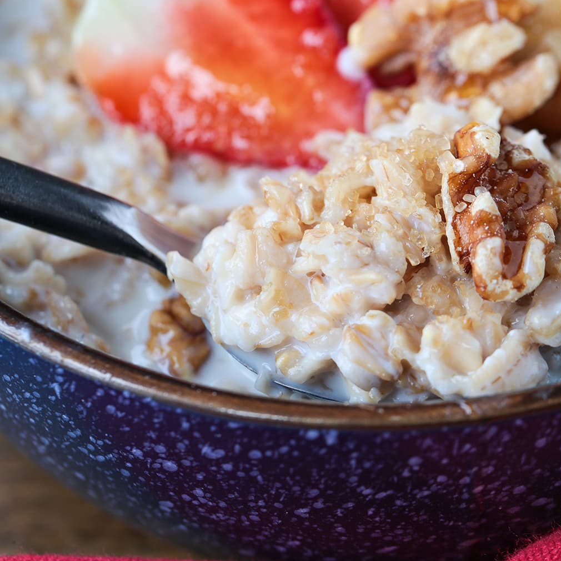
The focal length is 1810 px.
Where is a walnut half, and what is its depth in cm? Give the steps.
Pixel: (457, 39)
Endpoints: (359, 19), (555, 59)
Apparent size = sqrt((555 - 359)^2 + (59 - 19)^2) = 200 px
Actual size: about 2.8 cm
Distance from the camera = focal length * actual size / apparent size = 1810 * 2.8 / 200 = 25.3 cm
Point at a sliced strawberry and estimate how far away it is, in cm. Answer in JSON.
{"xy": [215, 38], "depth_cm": 27.2}
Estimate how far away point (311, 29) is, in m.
0.271
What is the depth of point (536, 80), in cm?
24.7
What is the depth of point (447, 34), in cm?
25.6
